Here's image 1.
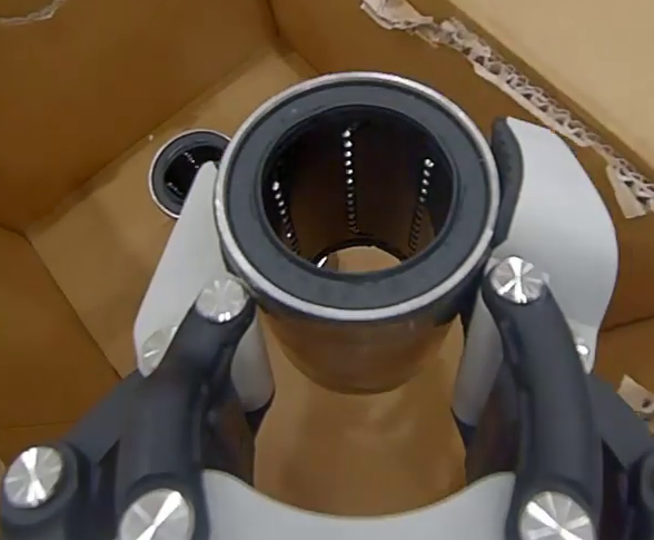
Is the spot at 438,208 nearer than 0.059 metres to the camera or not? no
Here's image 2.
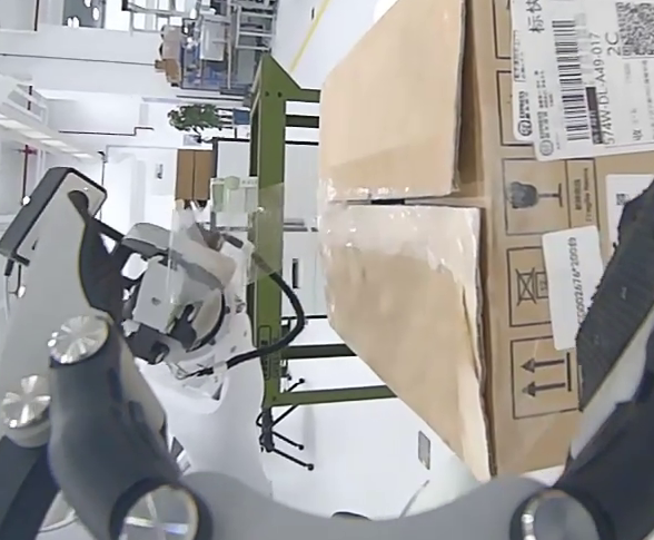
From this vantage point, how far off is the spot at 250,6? The camera is 5.228 metres from the spot at 250,6.
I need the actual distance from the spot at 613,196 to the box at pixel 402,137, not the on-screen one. I'd say 0.118 metres.
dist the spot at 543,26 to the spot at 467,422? My estimate is 0.176 metres.
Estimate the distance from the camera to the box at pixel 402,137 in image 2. Approximately 0.293 metres.
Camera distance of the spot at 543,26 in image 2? 0.211 metres.
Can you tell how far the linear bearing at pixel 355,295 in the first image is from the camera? Approximately 0.088 metres.
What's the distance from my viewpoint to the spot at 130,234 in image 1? Estimated at 0.350 metres.
